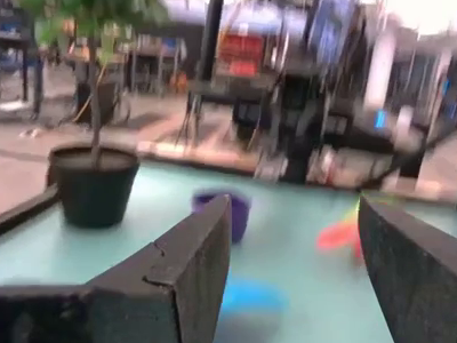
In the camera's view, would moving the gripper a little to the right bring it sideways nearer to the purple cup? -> no
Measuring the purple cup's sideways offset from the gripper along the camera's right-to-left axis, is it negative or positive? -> positive
